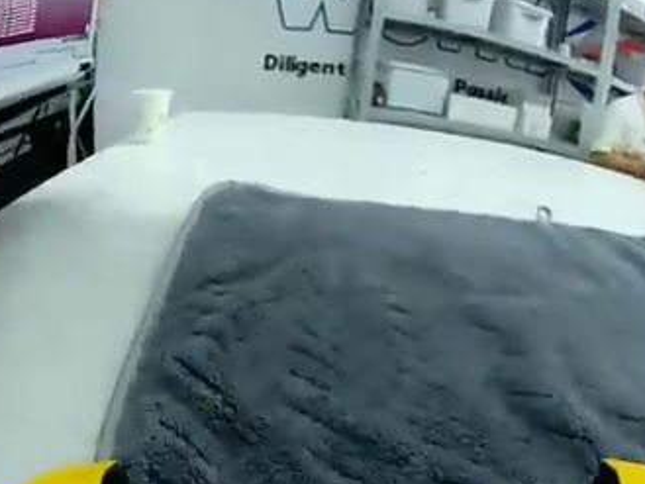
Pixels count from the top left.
### what is distance of pixel <495, 447> to the camera
Give it in mm. Number only.
129

### Is pixel <620, 169> farther from the camera than pixel <391, 434>, or is it the other way around?
pixel <620, 169>

### How far into the scene is pixel <73, 253>, counting from the camera in mm? Number only.
267

